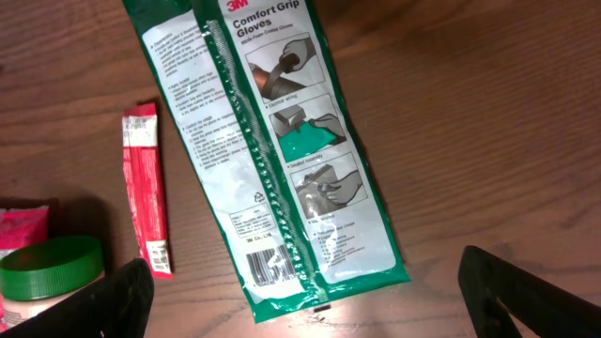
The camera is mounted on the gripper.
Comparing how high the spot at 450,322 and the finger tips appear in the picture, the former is lower.
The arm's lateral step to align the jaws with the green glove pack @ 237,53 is 0.046 metres to the left.
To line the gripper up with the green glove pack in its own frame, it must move 0.055 metres up.
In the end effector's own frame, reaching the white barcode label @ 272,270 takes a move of 0.021 metres to the left, 0.112 metres down and 0.123 metres forward.
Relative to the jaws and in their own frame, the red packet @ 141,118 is 0.128 metres to the left, 0.005 metres up and 0.167 metres forward.
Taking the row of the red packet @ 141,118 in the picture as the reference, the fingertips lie below it.
